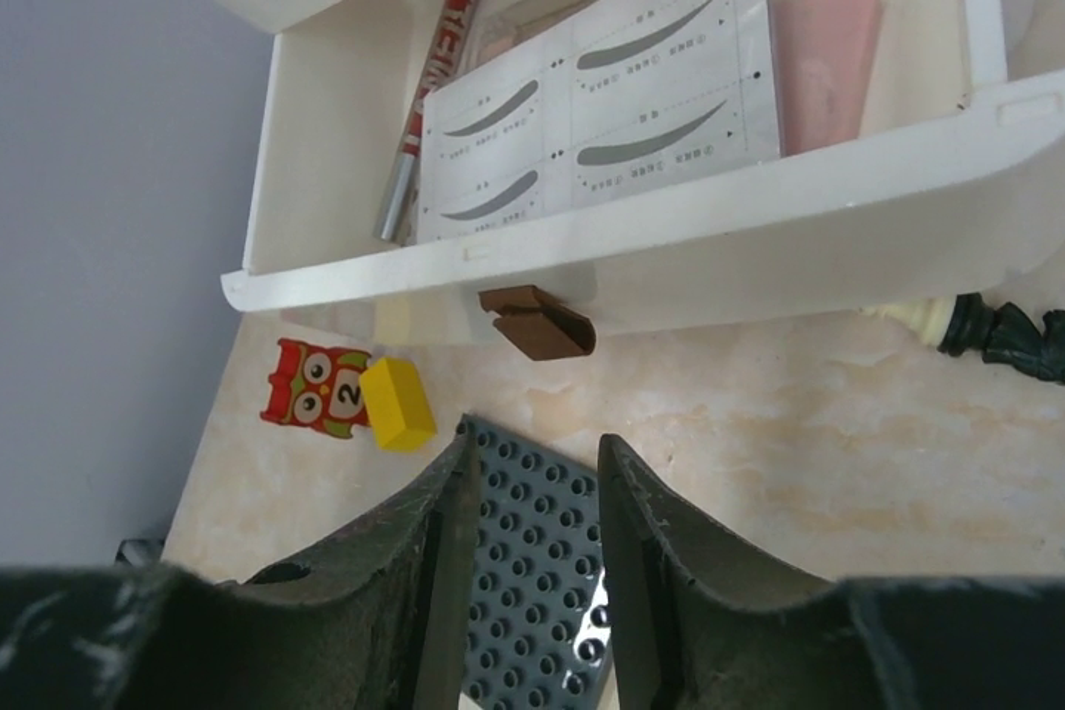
I want the one farther from the camera, the red-and-silver pencil or the yellow brick.
The yellow brick

The yellow brick less wide than 0.02 meters? Return a boolean.
False

Give the depth of the brown tab handle relative to the camera.
0.189 meters

How long is the yellow brick physically?
0.056 meters

